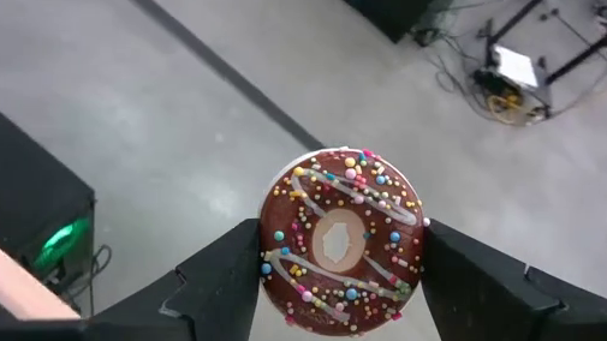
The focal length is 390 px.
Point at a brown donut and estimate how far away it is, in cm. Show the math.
Location: (339, 281)
Edge pixels: (343, 148), (343, 335)
Apparent size = 335 - 148 = 187 px
Real size: about 4.7 cm
Depth = focal length * real size / apparent size = 390 * 4.7 / 187 = 9.8 cm
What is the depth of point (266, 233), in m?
0.099
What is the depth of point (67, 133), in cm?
125.4
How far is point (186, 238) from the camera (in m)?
1.260
